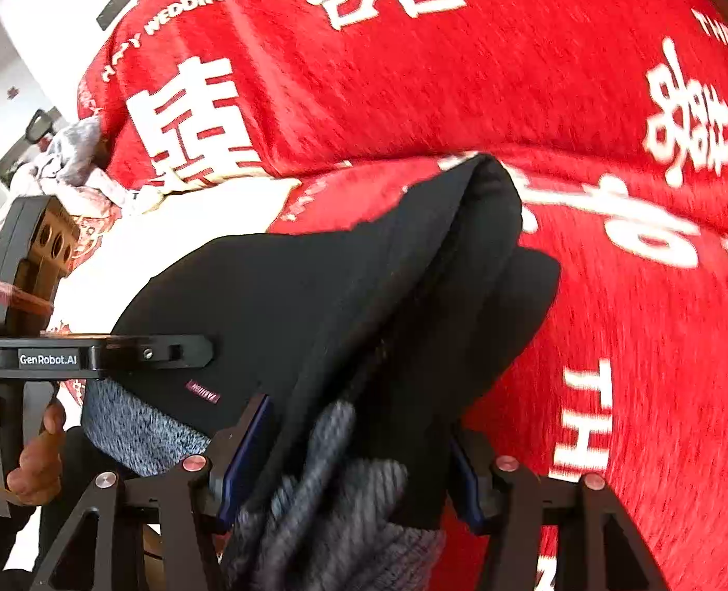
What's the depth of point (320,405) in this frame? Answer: 95 mm.
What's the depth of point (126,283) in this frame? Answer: 447 mm.
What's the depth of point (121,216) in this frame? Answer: 635 mm.
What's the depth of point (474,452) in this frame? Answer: 82 mm.
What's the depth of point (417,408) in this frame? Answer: 98 mm.
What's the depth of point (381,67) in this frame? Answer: 355 mm.
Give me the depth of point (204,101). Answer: 478 mm.
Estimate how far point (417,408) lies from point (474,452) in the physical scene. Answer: 24 mm.
